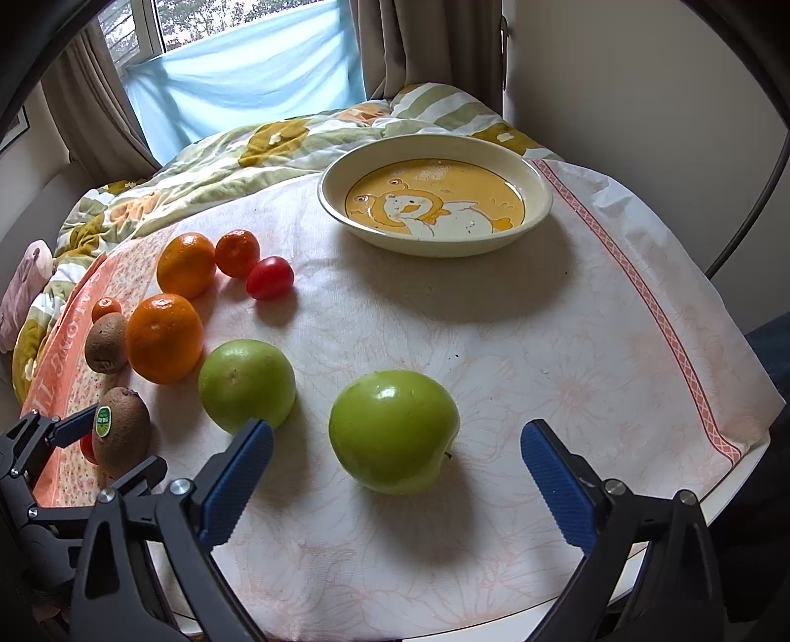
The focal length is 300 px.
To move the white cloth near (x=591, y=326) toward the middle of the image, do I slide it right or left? left
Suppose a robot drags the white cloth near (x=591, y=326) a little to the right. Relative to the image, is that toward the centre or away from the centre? away from the centre
